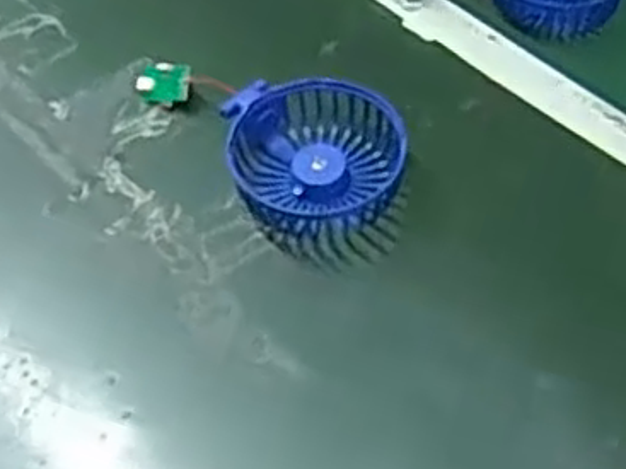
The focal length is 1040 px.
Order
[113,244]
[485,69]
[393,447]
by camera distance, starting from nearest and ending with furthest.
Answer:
[393,447]
[113,244]
[485,69]

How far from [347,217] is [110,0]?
8.84 inches

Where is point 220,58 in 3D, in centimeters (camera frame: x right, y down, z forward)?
(-5.3, -10.3, 61.0)

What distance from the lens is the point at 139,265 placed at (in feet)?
1.72

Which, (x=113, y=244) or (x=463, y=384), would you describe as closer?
(x=463, y=384)

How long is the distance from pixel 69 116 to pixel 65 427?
0.602 feet

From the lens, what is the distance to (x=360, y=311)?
0.51 meters

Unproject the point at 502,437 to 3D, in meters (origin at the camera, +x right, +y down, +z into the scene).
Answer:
(0.086, 0.093, 0.471)

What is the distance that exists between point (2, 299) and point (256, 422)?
0.451 feet

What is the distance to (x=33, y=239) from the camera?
535mm

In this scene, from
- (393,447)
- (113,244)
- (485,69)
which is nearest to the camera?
(393,447)

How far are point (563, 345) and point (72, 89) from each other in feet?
1.01

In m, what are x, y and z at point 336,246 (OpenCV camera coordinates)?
(0.012, 0.006, 0.518)

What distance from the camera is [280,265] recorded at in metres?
0.52

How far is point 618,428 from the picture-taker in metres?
0.46

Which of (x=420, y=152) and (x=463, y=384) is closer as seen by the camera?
(x=463, y=384)

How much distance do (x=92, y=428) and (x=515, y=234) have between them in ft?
0.72

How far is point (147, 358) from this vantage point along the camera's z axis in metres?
0.50

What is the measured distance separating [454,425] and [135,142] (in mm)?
233

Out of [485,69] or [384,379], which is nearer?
[384,379]

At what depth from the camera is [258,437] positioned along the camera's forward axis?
0.48 m

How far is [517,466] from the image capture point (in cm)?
46.4

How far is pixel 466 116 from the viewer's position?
0.57m
